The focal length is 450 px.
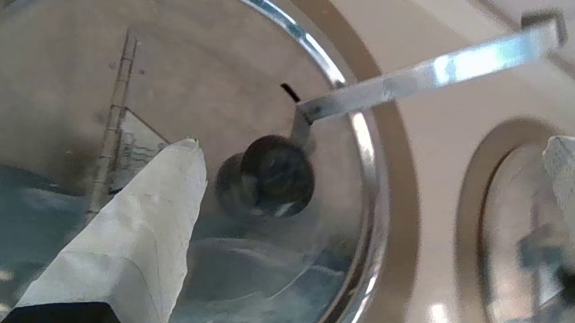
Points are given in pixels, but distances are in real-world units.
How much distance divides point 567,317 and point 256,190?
317mm

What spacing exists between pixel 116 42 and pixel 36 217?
94 mm

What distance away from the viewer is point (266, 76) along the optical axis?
280mm

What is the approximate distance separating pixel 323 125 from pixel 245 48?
6.8 cm

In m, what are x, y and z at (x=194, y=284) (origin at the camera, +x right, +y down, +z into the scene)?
(-0.045, 0.061, 0.227)

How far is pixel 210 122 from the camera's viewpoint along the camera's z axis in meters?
0.254

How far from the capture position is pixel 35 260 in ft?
0.622

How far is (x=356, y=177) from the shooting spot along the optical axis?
300mm

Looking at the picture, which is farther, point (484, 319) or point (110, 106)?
point (484, 319)

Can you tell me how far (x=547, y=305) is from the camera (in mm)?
361

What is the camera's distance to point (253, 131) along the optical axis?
0.877 feet

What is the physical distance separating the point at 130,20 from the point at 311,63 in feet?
0.362

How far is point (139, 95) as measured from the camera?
0.236 metres

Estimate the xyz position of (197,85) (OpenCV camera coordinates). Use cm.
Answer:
(-4.9, -4.2, 25.6)

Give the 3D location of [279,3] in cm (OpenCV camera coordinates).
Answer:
(-0.4, -10.1, 29.1)

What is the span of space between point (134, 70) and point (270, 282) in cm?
13.2

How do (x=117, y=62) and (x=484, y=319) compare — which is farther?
(x=484, y=319)

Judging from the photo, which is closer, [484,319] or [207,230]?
[207,230]

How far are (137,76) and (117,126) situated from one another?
30 millimetres

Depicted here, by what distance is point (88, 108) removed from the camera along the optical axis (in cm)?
21.9

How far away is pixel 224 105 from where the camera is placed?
0.262m
